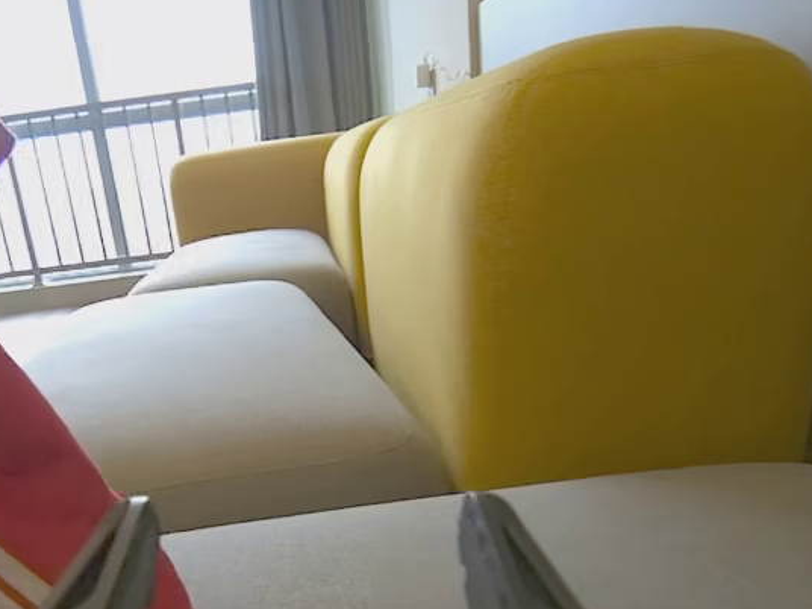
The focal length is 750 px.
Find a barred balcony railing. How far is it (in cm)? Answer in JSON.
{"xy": [76, 214], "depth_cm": 345.8}
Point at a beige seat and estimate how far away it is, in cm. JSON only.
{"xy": [231, 414], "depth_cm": 81.4}
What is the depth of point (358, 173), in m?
1.633
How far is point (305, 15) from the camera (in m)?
3.090
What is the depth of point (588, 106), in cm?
57.6
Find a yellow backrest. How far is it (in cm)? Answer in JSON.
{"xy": [602, 187], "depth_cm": 58.2}
